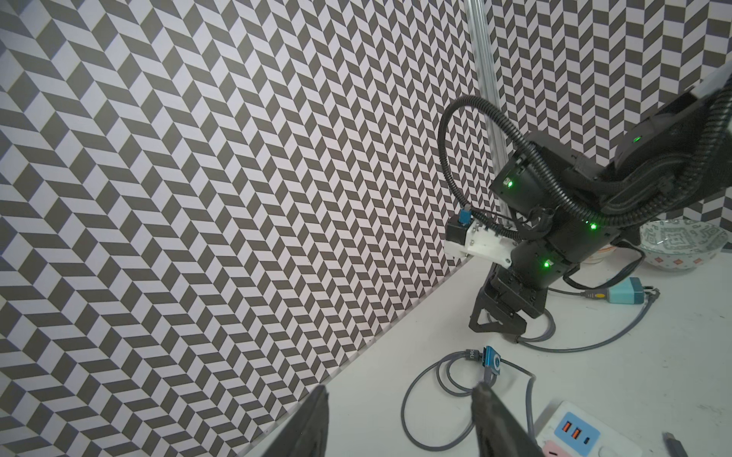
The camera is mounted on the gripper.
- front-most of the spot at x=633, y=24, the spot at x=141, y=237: the spot at x=141, y=237
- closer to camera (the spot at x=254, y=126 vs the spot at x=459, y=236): the spot at x=459, y=236
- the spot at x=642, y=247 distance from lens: 47 centimetres
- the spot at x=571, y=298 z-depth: 48 centimetres
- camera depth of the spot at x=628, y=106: 50 centimetres
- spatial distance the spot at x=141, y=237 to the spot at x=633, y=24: 86 centimetres
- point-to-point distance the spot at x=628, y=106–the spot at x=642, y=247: 26 centimetres
